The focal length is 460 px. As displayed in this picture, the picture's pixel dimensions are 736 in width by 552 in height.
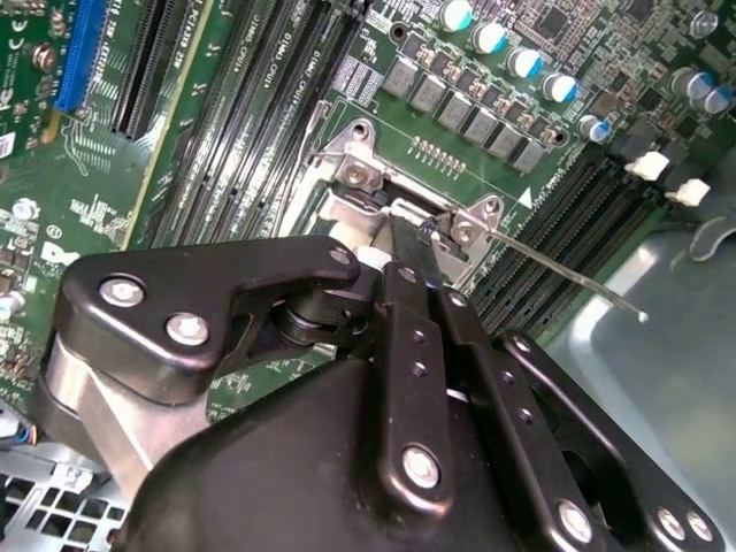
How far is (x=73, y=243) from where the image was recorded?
0.561 feet

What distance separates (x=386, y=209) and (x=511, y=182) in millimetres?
47

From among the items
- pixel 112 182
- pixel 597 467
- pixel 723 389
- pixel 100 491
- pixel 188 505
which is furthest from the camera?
pixel 100 491

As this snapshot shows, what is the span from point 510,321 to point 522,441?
123 millimetres

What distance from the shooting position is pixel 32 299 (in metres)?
0.182

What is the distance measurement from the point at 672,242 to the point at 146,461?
7.42 inches

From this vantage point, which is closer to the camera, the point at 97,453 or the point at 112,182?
the point at 97,453

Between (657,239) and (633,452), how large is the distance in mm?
113

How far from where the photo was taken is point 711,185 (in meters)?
0.164

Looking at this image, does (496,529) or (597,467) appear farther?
(597,467)

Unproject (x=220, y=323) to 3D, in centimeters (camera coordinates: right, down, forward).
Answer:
(-2.4, 0.8, 7.4)

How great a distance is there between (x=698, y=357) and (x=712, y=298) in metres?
0.021

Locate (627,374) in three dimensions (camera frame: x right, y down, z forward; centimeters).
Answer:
(9.7, 3.7, 16.7)

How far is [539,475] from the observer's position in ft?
0.232

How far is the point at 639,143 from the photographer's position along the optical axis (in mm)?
142

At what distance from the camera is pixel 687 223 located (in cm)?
16.7

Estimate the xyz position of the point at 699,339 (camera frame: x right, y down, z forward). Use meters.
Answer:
(0.110, 0.022, 0.149)

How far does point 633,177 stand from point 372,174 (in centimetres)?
8.7

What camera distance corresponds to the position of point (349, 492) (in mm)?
61

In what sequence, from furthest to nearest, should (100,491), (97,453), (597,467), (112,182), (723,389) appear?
(100,491)
(112,182)
(723,389)
(597,467)
(97,453)

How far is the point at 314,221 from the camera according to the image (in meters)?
0.169

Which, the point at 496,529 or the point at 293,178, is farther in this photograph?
the point at 293,178

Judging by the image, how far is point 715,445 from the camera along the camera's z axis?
0.132 metres
